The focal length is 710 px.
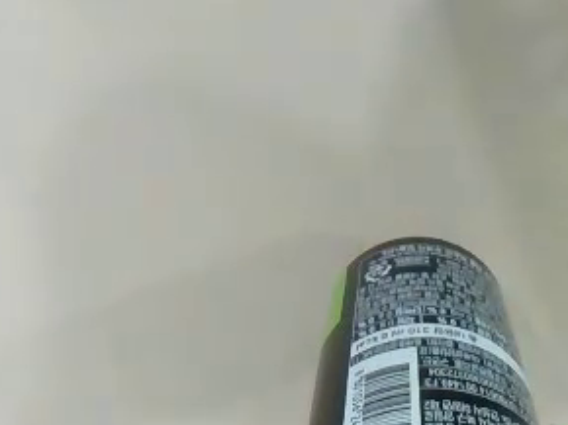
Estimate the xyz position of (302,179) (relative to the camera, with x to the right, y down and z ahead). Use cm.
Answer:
(0.6, -1.2, 24.5)

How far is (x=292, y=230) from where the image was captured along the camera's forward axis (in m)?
0.252

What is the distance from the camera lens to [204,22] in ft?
0.760

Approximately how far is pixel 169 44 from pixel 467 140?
0.347ft

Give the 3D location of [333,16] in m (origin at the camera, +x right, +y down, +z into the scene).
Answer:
(0.015, -0.064, 0.224)

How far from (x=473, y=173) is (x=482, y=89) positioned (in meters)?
0.029

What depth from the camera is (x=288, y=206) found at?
9.80 inches

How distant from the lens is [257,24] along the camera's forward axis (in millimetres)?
229

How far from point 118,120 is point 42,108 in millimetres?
31

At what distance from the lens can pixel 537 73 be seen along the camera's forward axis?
8.58 inches

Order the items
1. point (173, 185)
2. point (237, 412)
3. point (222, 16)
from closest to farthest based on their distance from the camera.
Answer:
point (222, 16)
point (173, 185)
point (237, 412)

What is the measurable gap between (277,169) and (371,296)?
8.9 cm

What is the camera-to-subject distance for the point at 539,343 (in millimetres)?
250

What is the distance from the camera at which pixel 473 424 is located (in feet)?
0.388

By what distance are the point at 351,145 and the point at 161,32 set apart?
0.076m

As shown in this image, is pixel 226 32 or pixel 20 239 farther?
pixel 20 239

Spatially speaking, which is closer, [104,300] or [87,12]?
[87,12]

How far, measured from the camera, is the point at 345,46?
226 millimetres

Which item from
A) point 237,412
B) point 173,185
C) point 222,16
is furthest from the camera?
point 237,412

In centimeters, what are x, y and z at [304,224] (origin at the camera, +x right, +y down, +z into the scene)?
(0.7, 0.4, 25.0)

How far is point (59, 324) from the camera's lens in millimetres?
284

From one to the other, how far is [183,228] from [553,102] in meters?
0.138

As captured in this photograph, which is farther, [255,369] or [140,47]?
[255,369]
